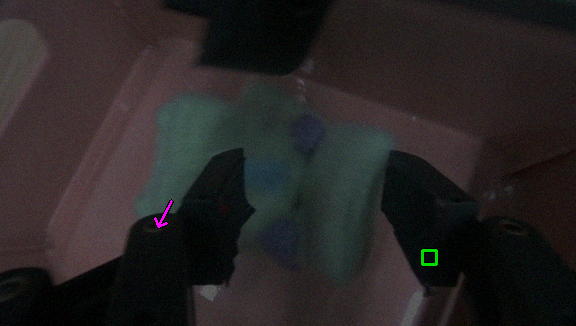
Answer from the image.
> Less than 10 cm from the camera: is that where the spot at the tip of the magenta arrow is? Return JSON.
{"result": true}
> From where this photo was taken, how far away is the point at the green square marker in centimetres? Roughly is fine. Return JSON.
{"result_cm": 7}
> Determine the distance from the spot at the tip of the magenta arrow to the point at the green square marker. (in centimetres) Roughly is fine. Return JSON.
{"result_cm": 7}
